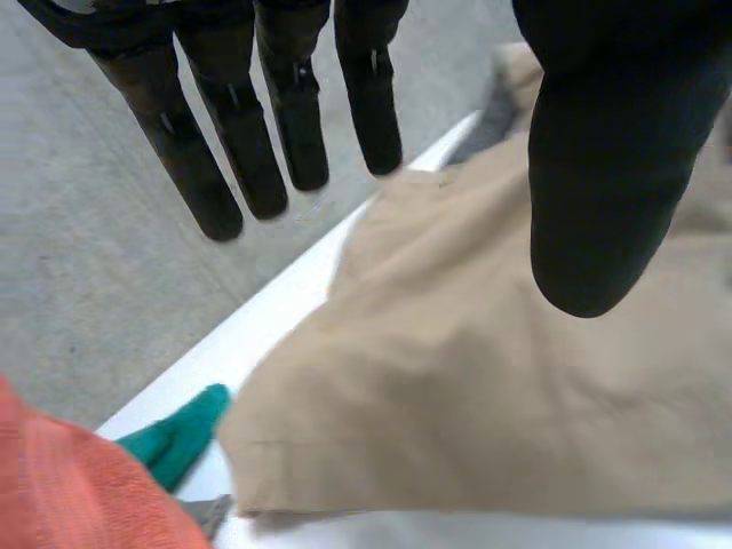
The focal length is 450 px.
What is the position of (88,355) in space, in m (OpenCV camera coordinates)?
(-0.365, 0.101, 0.584)

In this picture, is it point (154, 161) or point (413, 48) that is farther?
point (413, 48)

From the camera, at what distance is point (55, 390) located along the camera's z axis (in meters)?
0.564

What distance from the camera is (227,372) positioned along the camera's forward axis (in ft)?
1.541

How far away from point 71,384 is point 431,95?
80.7cm

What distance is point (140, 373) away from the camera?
2.027ft

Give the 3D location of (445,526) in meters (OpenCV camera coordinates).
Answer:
(0.033, 0.105, 0.188)

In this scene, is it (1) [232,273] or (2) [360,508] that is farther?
(1) [232,273]

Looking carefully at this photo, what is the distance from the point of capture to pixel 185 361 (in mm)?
610

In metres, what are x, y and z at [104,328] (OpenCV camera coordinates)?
(-0.350, 0.067, 0.595)

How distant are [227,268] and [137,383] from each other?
8.01 inches

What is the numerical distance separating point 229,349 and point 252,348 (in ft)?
0.215

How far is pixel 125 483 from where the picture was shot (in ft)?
0.839

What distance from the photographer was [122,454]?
270 mm

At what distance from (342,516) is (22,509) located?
0.155m

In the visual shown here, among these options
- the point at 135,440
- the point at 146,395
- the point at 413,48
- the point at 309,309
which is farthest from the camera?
the point at 413,48

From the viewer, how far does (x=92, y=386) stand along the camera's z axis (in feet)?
1.923

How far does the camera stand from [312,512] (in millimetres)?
228

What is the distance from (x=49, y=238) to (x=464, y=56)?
0.859 m

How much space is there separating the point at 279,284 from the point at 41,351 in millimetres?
311

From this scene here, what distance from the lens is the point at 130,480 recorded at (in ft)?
0.845

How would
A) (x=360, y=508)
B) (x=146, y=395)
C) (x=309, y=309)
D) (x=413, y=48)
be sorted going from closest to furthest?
(x=360, y=508) < (x=309, y=309) < (x=146, y=395) < (x=413, y=48)

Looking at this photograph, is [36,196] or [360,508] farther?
[36,196]
